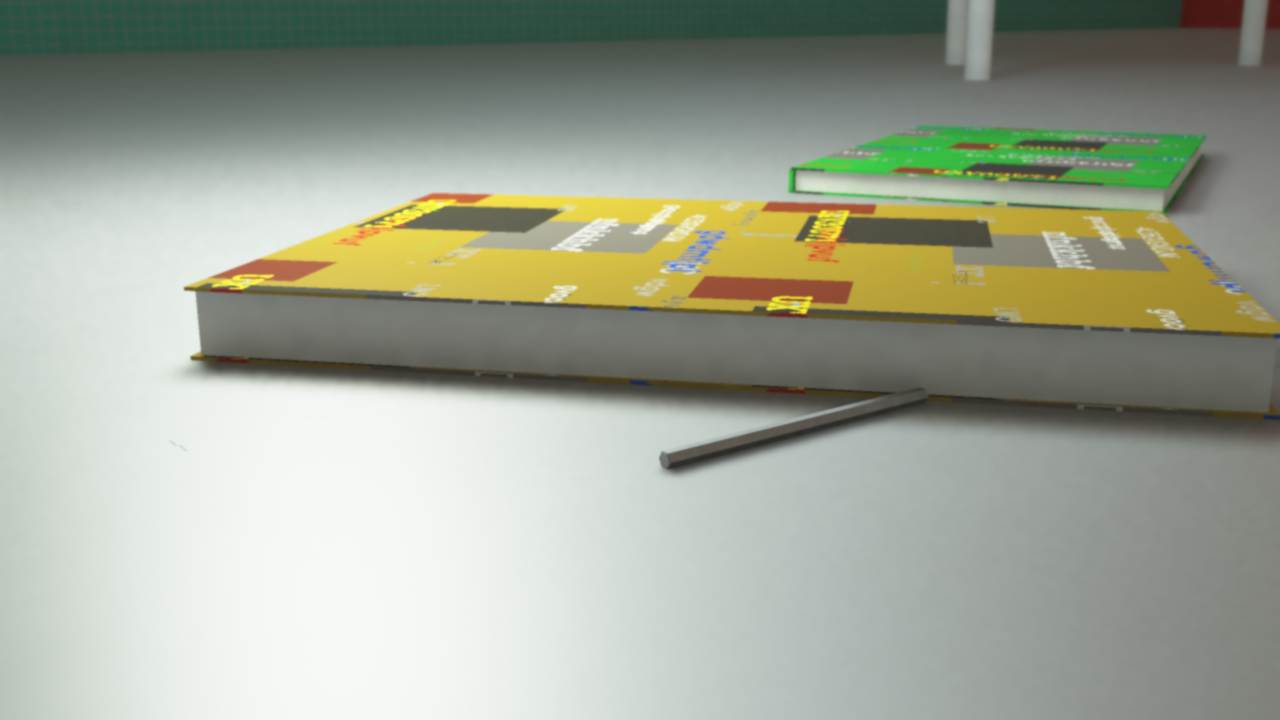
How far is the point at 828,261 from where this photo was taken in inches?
13.40

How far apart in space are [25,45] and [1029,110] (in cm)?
195.2

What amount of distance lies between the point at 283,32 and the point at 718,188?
7.283ft

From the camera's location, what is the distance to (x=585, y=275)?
0.32m

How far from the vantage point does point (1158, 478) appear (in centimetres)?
23.6

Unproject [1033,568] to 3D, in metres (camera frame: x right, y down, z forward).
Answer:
(0.059, 0.031, 0.199)

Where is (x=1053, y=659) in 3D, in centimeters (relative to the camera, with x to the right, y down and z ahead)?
(5.3, 3.8, 17.1)

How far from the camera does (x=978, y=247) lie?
35.9 centimetres

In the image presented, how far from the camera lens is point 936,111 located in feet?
3.40

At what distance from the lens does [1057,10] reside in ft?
12.99

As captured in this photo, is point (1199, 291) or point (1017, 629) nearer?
point (1017, 629)

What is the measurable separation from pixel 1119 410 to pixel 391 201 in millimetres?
371

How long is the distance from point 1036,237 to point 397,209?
0.20 meters

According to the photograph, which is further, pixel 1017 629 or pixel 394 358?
pixel 394 358

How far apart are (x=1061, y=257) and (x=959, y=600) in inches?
7.05

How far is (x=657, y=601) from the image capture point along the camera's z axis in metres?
0.19

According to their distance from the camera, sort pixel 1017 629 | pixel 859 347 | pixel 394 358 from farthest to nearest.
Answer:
pixel 394 358 → pixel 859 347 → pixel 1017 629

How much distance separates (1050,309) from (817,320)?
50mm

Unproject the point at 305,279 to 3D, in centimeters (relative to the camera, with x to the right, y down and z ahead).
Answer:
(-8.0, -1.9, 32.1)

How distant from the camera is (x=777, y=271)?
32.8 cm

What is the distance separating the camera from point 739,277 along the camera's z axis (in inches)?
12.64

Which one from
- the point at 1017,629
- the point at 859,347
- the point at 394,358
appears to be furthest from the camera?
the point at 394,358
